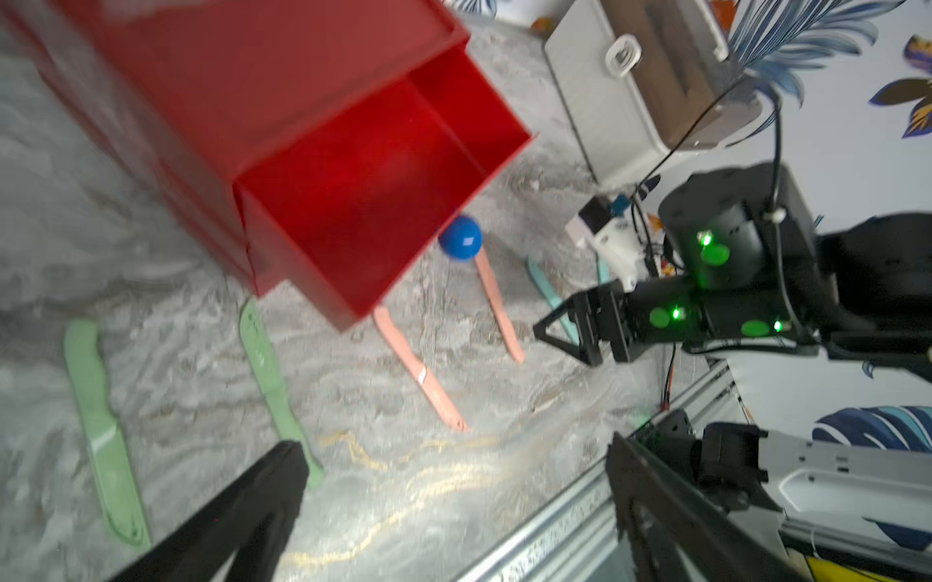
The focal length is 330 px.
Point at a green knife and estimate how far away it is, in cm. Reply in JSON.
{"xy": [121, 504], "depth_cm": 24.3}
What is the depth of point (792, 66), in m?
0.546
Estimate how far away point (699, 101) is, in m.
0.494
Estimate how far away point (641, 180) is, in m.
0.618
